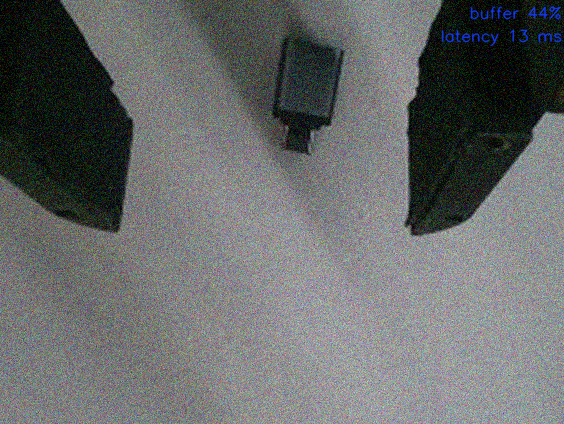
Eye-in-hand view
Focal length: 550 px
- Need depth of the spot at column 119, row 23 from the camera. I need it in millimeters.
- 132 millimeters.
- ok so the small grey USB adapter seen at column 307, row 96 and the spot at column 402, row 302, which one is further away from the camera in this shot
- The spot at column 402, row 302.
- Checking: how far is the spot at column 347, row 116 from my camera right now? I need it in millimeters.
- 139 millimeters.
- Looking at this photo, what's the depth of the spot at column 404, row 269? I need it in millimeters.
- 152 millimeters.
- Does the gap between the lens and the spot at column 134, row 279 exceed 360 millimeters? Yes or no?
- No.
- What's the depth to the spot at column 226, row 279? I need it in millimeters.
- 152 millimeters.
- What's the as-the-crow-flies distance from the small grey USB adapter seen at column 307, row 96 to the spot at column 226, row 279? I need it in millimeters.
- 55 millimeters.
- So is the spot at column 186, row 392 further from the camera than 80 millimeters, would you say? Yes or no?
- Yes.
